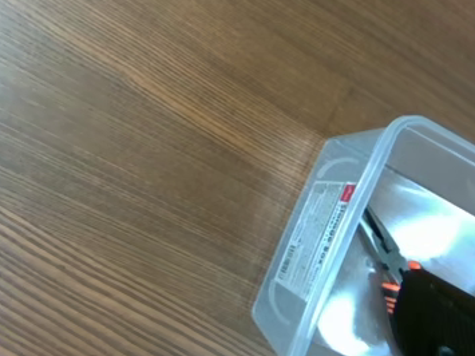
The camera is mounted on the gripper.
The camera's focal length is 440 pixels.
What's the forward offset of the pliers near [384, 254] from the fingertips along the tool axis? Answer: Close to 20.9 cm.
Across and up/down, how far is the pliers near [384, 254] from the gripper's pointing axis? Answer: It's 15.8 cm right and 17.3 cm down.
